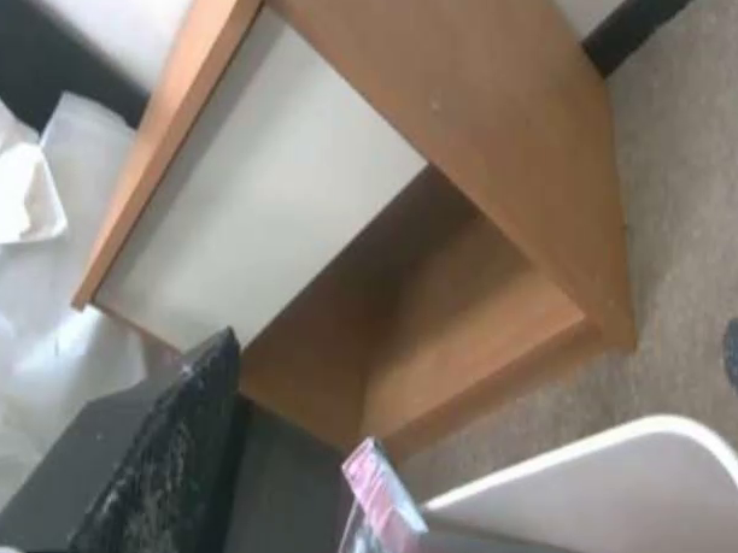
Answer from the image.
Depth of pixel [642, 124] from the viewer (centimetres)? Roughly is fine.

70 centimetres

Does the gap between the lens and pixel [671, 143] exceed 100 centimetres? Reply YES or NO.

NO

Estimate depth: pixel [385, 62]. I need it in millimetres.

456 millimetres

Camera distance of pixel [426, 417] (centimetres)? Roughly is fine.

75 centimetres

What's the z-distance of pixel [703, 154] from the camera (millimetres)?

612 millimetres

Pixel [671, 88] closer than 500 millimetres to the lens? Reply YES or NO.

NO

